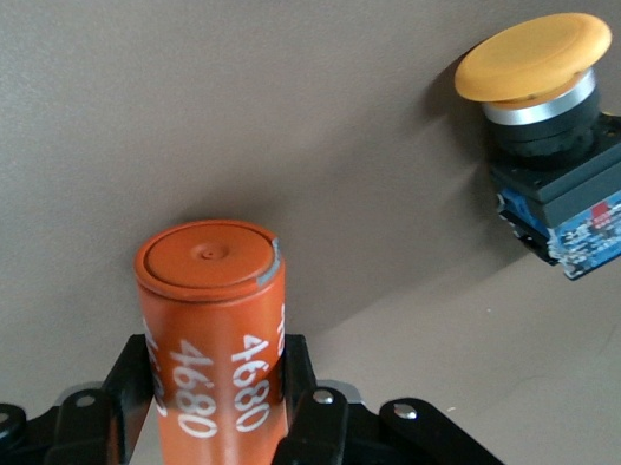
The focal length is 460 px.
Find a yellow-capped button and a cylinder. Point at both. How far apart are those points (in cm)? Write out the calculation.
Yellow-capped button: at (538, 57), depth ≈ 12.4 cm
Cylinder: at (210, 276), depth ≈ 12.3 cm
Offset in the image plane ≈ 10.8 cm
Depth offset = 12.4 − 12.3 = 0.1 cm
Total distance = √(offset in the image plane² + depth offset²) = √(10.8² + 0.1²) = 10.8 cm
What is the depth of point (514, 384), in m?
0.20
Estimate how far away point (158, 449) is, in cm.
19.1
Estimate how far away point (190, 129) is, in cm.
14.5
